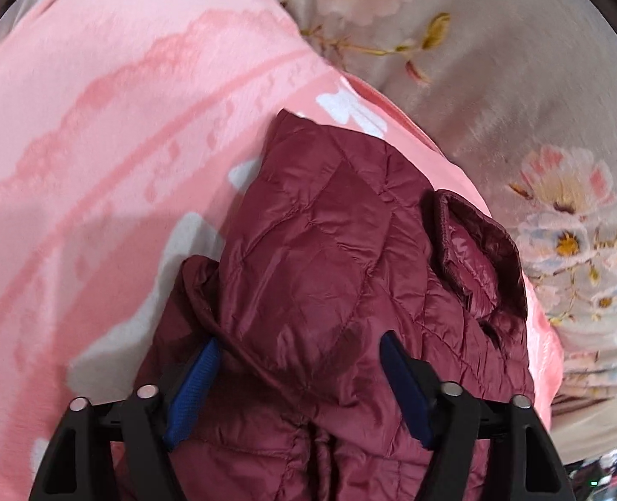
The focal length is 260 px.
What's the camera depth reading for the maroon quilted jacket at [322, 261] (cm)? -> Depth: 14.5 centimeters.
How far off is the pink blanket at [109, 133] from whoever took this picture (cm)? -> Maybe 12.0 centimeters.
Tell which is farther away: pixel [356, 320] or pixel [345, 156]. -> That's pixel [345, 156].
What is the depth value of pixel [341, 397] (cm)? -> 11.1 centimeters from the camera.
camera distance: pixel [294, 297] less than pixel [471, 349]? -> yes
What's the camera's distance to pixel [374, 188] (cm)? -> The camera is 21.7 centimeters from pixel [374, 188].
Under 50 centimeters from the camera, pixel [375, 93]? -> yes
Tell me how far it is between the pink blanket at [109, 133] and the maroon quilted jacket at [322, 261]. Give it in cm. -> 15.8 centimeters or so.
